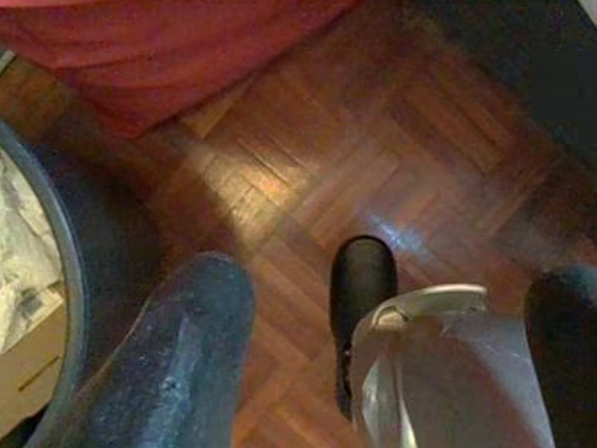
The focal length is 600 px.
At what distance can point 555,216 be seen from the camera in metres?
0.615

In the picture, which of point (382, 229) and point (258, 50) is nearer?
point (258, 50)

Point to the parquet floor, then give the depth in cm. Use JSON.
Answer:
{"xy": [463, 128], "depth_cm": 62.2}

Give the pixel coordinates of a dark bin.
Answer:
[99,262]

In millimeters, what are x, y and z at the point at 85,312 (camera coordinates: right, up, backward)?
(-119, -50, -340)

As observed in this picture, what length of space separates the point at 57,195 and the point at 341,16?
0.389m

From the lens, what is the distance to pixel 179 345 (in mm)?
70

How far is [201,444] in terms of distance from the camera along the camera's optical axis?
2.58 inches

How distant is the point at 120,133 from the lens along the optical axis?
0.603m

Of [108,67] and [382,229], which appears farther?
[382,229]

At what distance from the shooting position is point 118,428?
2.36 inches

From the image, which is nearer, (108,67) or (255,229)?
(108,67)

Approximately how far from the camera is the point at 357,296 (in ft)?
1.874

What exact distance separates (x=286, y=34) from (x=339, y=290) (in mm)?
251

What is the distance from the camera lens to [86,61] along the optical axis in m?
0.442

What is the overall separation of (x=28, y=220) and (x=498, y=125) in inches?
17.87

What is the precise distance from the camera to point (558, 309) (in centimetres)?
8.9

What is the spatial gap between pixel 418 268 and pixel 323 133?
17.7 centimetres

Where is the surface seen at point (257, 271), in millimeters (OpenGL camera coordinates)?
(-44, -52, -641)
